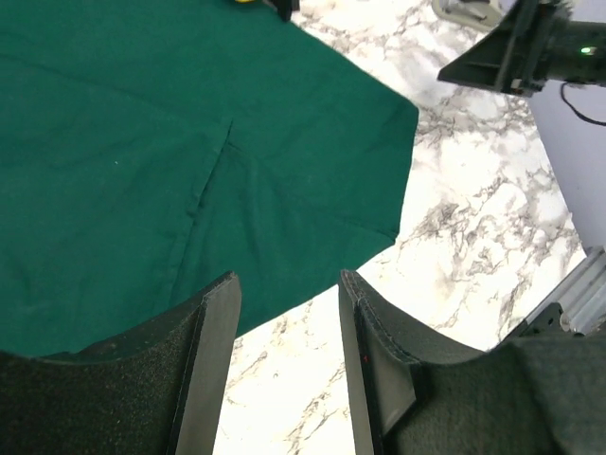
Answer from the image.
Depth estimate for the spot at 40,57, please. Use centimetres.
29.8 cm.
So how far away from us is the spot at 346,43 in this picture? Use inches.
18.8 in.
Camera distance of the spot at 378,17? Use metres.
0.517 m.
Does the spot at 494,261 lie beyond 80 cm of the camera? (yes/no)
No.
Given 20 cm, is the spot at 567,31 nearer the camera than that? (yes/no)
No.
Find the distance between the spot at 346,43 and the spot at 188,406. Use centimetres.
49.4 cm.
